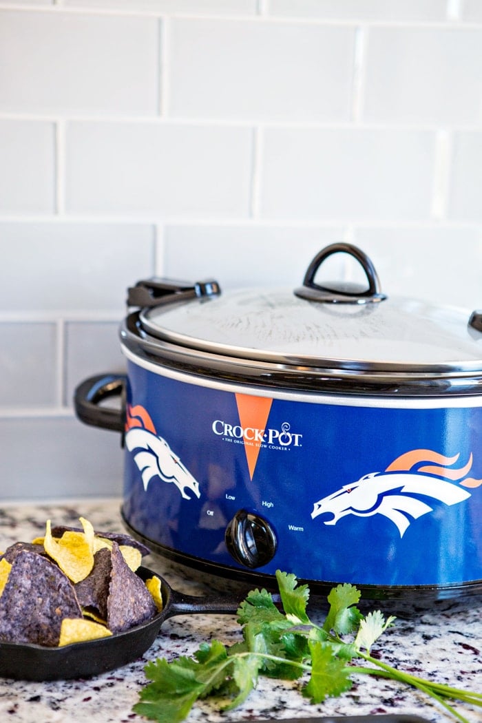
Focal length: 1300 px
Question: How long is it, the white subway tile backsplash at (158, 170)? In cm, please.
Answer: My estimate is 14.6 centimetres.

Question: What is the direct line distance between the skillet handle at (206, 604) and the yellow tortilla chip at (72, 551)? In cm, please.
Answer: 8.9 centimetres

